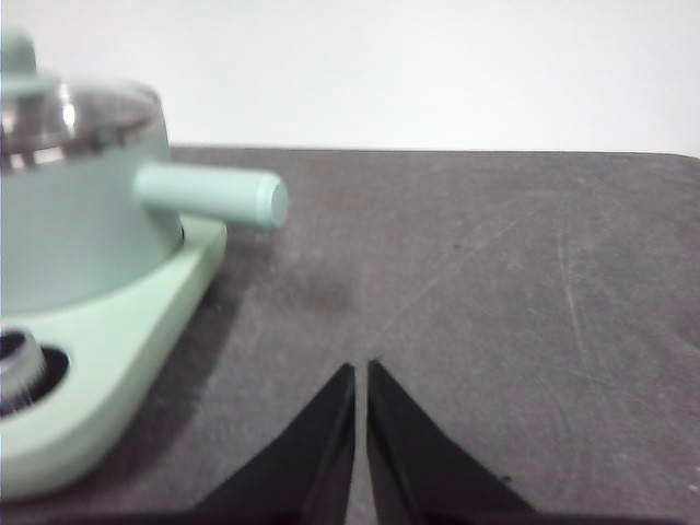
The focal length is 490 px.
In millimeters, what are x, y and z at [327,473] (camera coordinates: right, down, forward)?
(-5, 34, 80)

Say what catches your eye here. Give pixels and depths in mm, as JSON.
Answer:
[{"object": "steamer", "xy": [77, 209], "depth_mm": 261}]

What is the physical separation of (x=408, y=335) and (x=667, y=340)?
18.1cm

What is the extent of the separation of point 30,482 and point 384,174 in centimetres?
50.3

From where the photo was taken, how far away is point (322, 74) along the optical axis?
0.681 metres

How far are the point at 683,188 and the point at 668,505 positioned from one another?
18.71 inches

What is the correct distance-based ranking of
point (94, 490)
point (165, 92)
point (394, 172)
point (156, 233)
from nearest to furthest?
point (94, 490) < point (156, 233) < point (394, 172) < point (165, 92)

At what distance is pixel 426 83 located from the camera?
0.682 meters

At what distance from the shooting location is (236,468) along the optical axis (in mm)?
256

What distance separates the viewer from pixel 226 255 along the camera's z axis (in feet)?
1.476

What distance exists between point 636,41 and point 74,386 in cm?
72.7

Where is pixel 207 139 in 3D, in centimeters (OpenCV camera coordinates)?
(-22.4, -18.0, 73.2)

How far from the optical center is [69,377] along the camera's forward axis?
0.234 meters

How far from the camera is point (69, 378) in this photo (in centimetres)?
23.3

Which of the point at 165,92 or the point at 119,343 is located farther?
the point at 165,92

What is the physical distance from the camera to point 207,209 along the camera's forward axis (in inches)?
10.97

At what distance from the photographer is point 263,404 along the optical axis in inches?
11.60

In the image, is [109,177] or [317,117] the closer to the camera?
[109,177]
